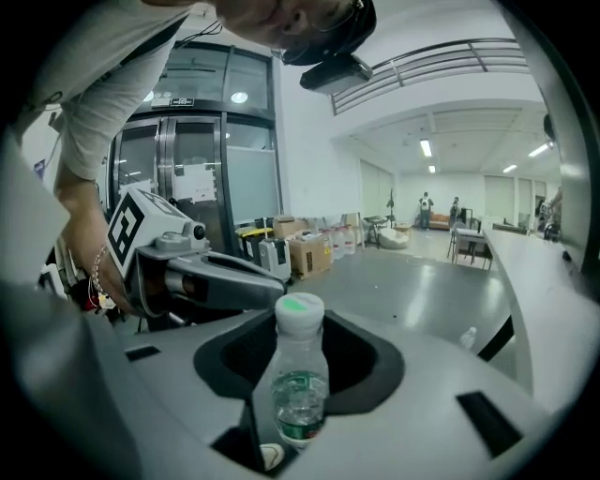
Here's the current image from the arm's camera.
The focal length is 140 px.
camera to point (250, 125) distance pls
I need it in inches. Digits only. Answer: 80.2
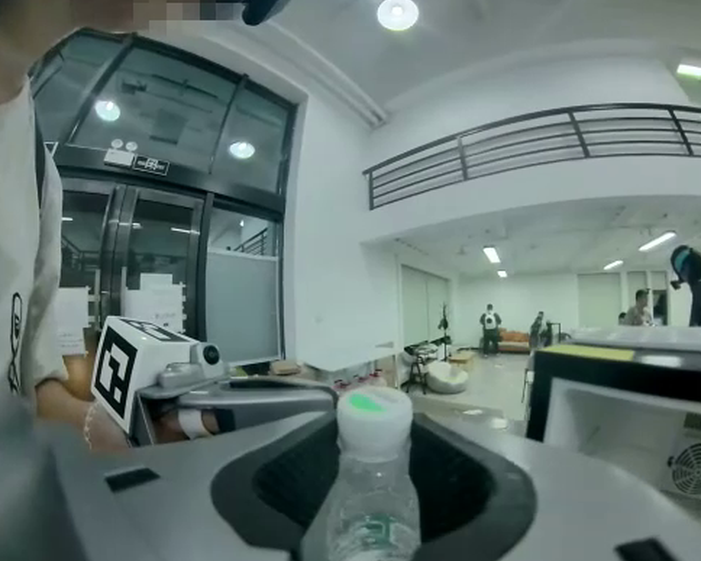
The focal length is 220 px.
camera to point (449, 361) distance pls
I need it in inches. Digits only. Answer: 177.7
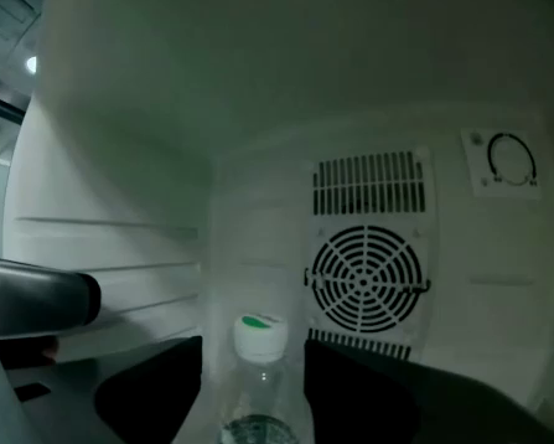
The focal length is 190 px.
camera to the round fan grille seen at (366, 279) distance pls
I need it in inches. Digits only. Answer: 5.0
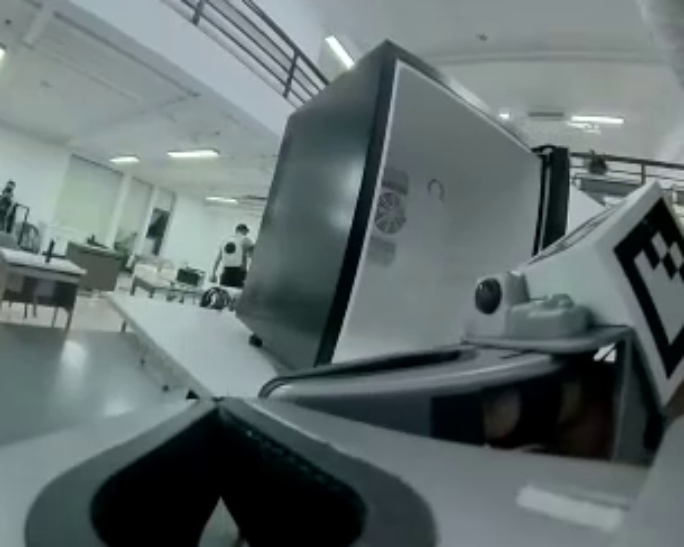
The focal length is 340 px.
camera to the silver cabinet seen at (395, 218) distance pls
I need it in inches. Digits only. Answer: 28.5
